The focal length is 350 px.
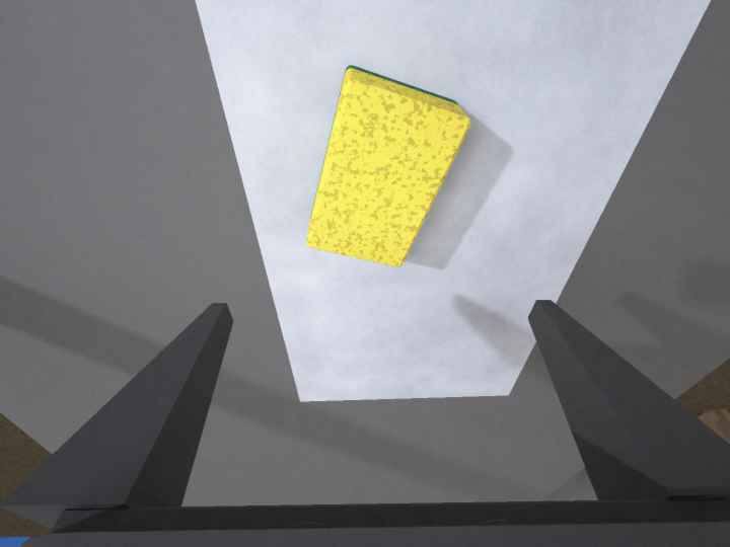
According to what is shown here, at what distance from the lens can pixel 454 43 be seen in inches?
6.03

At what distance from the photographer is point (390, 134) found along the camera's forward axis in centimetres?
15.0

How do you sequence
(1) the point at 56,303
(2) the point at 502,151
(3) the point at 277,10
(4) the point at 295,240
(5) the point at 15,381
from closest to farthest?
(3) the point at 277,10 → (2) the point at 502,151 → (4) the point at 295,240 → (1) the point at 56,303 → (5) the point at 15,381

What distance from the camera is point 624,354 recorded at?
315 mm

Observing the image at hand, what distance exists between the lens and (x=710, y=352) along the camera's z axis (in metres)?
0.317

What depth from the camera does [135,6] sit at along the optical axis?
142 mm

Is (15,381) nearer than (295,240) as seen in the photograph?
No

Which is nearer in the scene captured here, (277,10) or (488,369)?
(277,10)

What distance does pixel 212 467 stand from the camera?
463 millimetres

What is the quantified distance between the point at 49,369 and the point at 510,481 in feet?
1.961

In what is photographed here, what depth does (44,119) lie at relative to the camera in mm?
170

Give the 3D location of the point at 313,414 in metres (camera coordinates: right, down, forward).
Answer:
(-0.055, 0.153, 0.374)

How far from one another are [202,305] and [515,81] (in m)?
0.243

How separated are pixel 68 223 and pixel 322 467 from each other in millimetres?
414

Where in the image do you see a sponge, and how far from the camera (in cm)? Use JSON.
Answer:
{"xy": [382, 166], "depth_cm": 15.9}

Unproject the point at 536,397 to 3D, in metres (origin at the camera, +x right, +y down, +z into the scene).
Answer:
(0.180, 0.130, 0.363)

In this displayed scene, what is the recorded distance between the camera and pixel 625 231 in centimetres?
22.4

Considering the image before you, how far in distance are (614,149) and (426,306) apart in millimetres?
150
